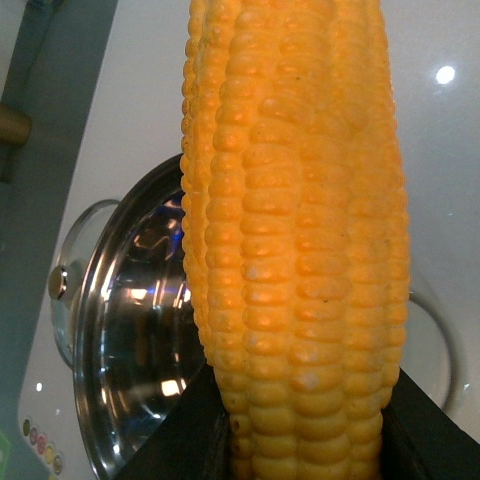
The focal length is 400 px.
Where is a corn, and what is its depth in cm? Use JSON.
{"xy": [296, 231], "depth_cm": 6.6}
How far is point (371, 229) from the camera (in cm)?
7.0
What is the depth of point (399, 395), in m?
0.07
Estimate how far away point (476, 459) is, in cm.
6.0
